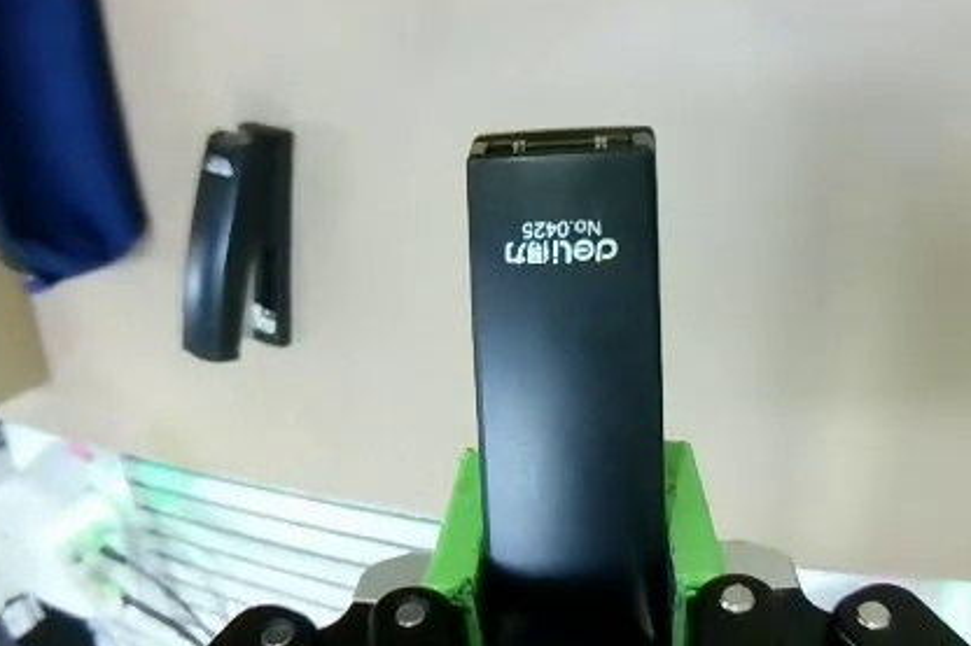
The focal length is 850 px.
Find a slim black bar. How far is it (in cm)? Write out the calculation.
Pixel: (566, 323)
Opposite edges: (485, 469), (662, 462)
Apparent size = √((662 − 485)² + (469 − 462)²) = 177 px
Real size ≈ 2.7 cm
Distance from the camera = focal length × real size / apparent size = 850 × 2.7 / 177 = 13.0 cm
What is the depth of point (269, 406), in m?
0.474
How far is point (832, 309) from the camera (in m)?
0.320
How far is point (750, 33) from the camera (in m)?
0.301
